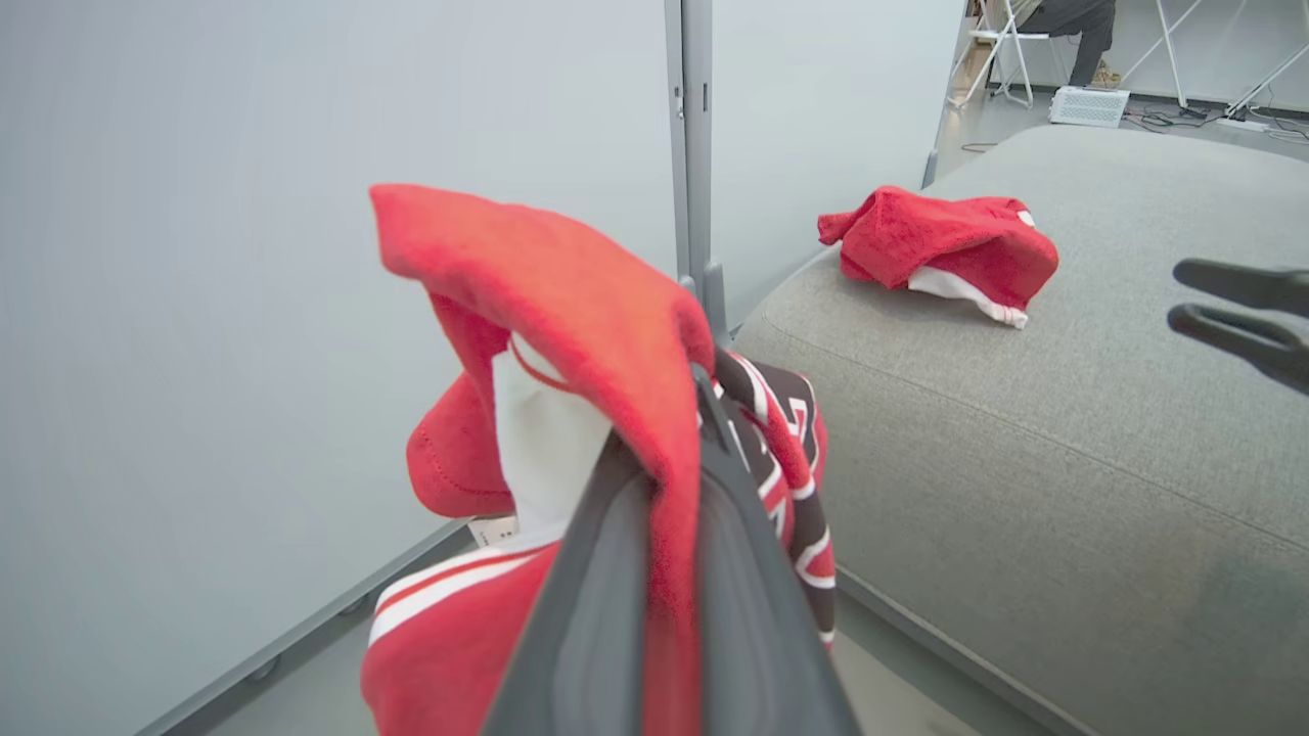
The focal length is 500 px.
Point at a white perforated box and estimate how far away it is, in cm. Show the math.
Location: (1090, 105)
Edges: (1051, 103), (1124, 109)
Size in the image = sqrt((1124 - 1051)**2 + (109 - 103)**2) = 73 px
Physical size ~ 33.3 cm
Depth = focal length * physical size / size in the image = 500 * 33.3 / 73 = 228.1 cm
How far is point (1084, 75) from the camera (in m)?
2.511
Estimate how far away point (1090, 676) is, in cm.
33.7
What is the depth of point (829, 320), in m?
0.456
